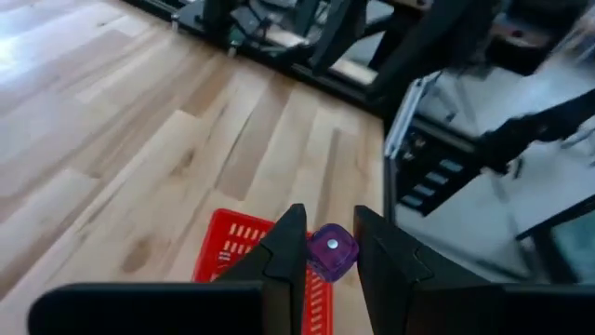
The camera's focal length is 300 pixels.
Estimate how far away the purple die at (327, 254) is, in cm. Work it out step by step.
Physical size ≈ 1.6 cm
Endpoints: (312, 270), (349, 233)
Size in the image = √((349 - 312)² + (270 - 233)²) = 52 px
Distance = focal length × physical size / size in the image = 300 × 1.6 / 52 = 9.2 cm
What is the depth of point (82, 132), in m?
0.333
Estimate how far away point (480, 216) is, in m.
2.037
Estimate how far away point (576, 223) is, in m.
1.787
